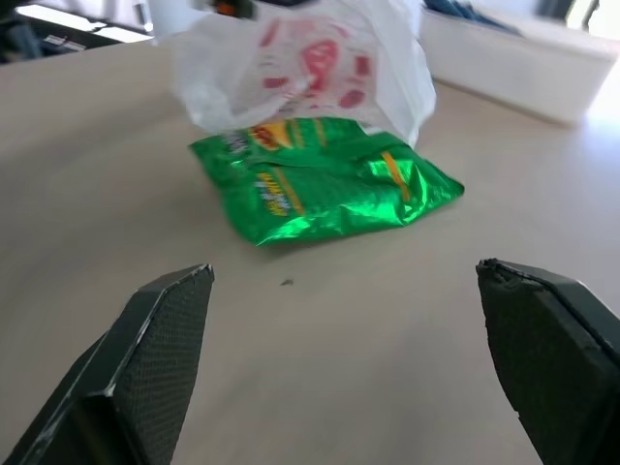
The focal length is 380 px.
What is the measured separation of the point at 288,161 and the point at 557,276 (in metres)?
0.259

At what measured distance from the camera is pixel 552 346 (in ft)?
0.224

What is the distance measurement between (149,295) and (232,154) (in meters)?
0.258

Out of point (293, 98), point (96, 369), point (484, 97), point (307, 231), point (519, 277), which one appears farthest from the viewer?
point (484, 97)

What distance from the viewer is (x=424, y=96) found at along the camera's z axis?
38.8 centimetres

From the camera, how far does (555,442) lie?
6.8 centimetres

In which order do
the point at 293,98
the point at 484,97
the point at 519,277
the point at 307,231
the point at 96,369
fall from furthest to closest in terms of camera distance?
1. the point at 484,97
2. the point at 293,98
3. the point at 307,231
4. the point at 519,277
5. the point at 96,369

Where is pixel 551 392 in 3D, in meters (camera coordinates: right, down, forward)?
(0.045, 0.029, 0.069)

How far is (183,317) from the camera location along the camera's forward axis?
82mm

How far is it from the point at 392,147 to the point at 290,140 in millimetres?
93

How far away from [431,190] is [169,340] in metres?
0.287

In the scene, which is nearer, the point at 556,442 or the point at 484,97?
the point at 556,442

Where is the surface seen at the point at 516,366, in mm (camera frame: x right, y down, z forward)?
(45, 28, 80)

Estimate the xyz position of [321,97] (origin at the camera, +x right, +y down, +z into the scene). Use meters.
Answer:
(0.016, -0.139, 0.389)

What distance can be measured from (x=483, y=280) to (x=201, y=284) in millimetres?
72

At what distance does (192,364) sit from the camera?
87 mm

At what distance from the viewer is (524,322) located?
0.078 m

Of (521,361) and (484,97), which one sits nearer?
(521,361)

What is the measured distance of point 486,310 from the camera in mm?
95

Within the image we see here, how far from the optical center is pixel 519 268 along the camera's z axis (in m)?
0.088

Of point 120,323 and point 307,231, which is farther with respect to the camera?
point 307,231

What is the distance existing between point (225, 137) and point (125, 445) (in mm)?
304

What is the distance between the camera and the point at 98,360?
0.061 meters
